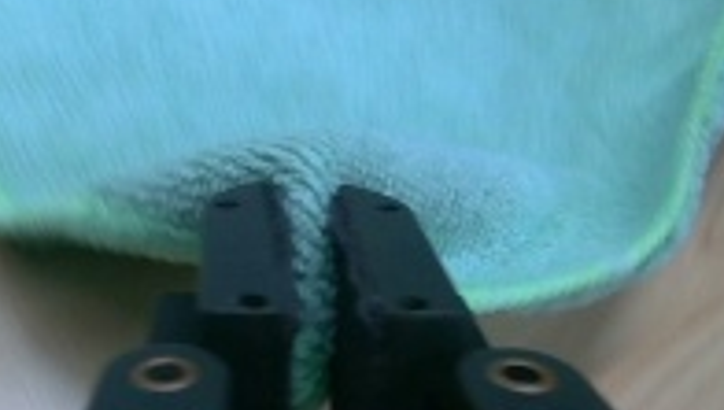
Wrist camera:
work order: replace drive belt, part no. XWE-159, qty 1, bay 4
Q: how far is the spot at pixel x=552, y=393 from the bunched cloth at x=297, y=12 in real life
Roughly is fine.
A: I get 15 cm.
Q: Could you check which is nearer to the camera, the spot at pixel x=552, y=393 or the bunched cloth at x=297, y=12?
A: The spot at pixel x=552, y=393, it seems.
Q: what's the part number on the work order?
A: XWE-159
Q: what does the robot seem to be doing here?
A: gripping a cloth by its edge
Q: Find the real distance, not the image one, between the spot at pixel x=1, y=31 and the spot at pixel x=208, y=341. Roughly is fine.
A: Roughly 12 cm.
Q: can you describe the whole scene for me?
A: a black two-fingered gripper is pinching the edge of a soft, light blue-green cloth with a brighter green border. the fabric is bunched up between the fingers, and a blurry brownish surface shows around it.
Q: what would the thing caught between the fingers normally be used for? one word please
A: cleaning
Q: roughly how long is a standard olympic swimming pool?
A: 50 metres
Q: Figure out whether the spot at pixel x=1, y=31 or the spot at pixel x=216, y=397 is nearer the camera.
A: That would be the spot at pixel x=216, y=397.
